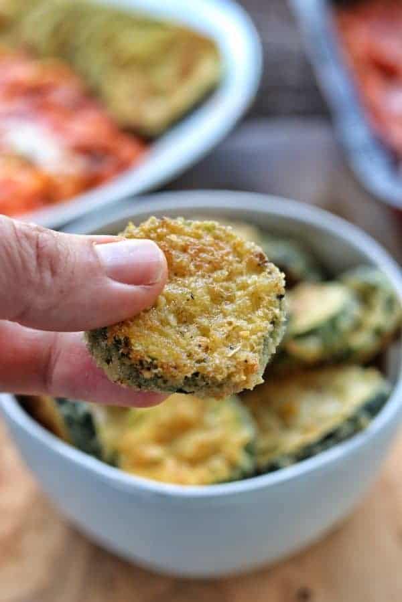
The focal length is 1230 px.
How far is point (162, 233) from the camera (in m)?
0.282
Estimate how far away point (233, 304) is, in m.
0.273
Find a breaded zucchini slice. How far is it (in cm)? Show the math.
Pixel: (199, 315)
Edges: (137, 387), (256, 247)
Size in the image = √((256 - 137)² + (387 - 247)²) = 184 px
Physical size ≈ 4.0 cm
Depth = focal length · physical size / size in the image = 1230 · 4.0 / 184 = 26.7 cm
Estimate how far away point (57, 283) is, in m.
0.264
